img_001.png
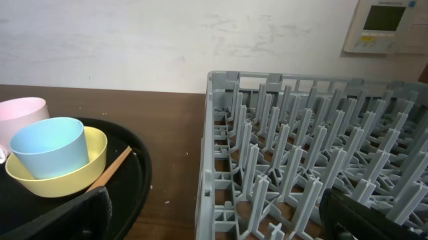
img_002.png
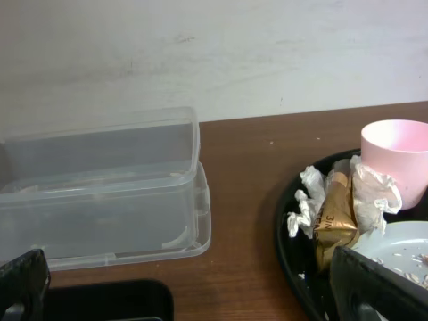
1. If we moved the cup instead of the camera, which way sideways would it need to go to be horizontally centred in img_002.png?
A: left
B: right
A
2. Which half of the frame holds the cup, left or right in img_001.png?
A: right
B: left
B
